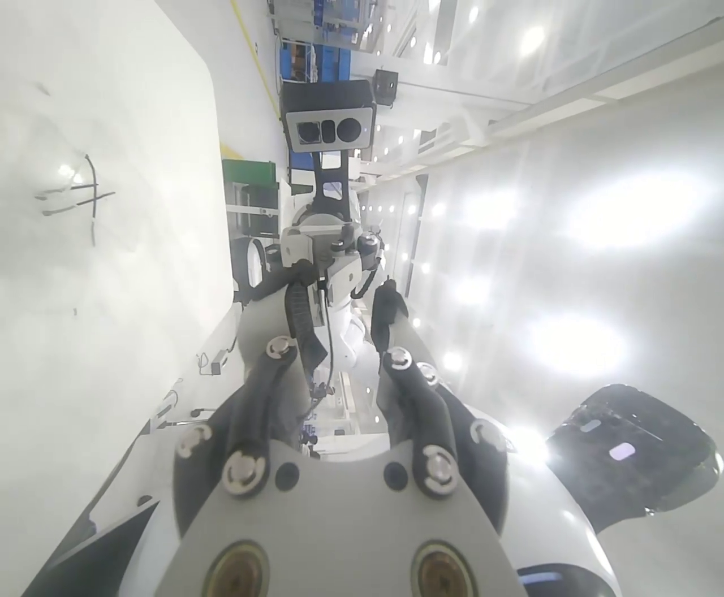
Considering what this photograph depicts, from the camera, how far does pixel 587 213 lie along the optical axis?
124.58 inches

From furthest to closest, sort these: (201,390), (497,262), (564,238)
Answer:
(497,262) → (564,238) → (201,390)

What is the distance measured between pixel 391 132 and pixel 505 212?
134.75 inches

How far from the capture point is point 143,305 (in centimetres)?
37.5

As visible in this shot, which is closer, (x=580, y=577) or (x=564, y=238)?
(x=580, y=577)

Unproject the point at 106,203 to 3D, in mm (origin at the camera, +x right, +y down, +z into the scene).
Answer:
(-291, -112, 304)

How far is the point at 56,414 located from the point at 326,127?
0.366 metres

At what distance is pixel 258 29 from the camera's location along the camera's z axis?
320.8 cm

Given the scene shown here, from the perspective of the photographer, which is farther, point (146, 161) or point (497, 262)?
point (497, 262)

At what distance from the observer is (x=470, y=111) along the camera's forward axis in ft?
14.280

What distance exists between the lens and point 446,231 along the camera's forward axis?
17.377 feet

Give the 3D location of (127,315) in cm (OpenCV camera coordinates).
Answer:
(-29.9, 2.5, 34.3)

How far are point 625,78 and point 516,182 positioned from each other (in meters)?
1.420

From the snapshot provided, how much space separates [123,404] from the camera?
33.9 centimetres

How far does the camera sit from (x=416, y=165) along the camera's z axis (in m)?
5.859

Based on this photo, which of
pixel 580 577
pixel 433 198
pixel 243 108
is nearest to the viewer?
pixel 580 577

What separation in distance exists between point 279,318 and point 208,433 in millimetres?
54

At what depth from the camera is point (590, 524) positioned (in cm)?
38.4

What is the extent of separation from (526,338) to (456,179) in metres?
3.331

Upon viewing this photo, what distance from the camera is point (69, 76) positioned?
0.835 ft

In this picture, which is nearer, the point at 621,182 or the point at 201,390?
the point at 201,390

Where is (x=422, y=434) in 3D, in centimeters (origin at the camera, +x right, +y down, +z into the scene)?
(1.9, 3.6, 6.6)

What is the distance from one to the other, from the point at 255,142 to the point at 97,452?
3922 millimetres
